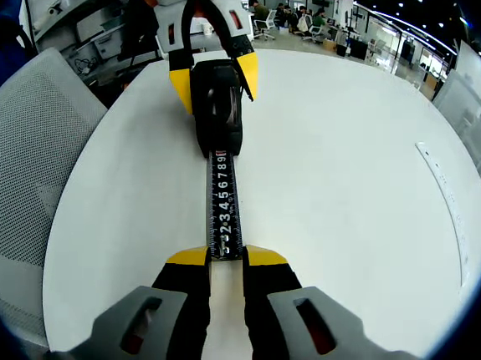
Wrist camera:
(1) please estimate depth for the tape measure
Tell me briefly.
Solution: The tape measure sits about 11.1 centimeters away.
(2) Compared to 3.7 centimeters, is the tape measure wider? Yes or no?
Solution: no
